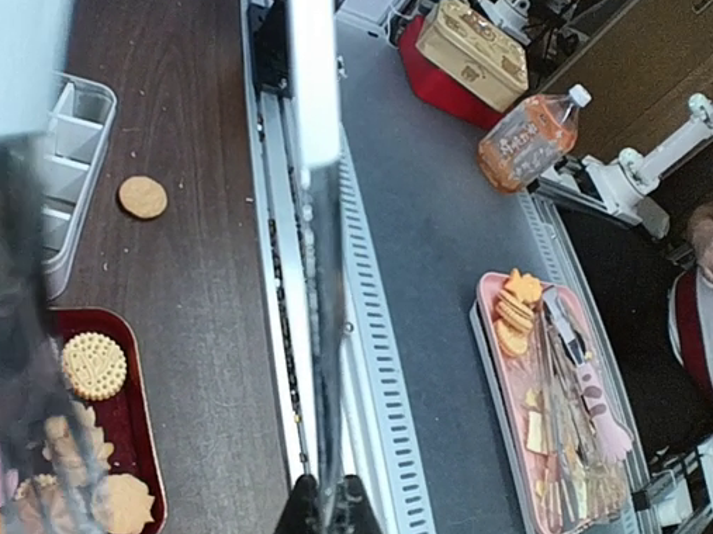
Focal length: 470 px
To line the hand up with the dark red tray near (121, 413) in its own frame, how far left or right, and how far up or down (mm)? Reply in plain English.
It's 142 mm to the left and 136 mm down.
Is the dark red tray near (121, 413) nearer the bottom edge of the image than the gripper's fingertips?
No.
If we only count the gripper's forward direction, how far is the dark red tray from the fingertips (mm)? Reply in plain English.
That'd be 157 mm.
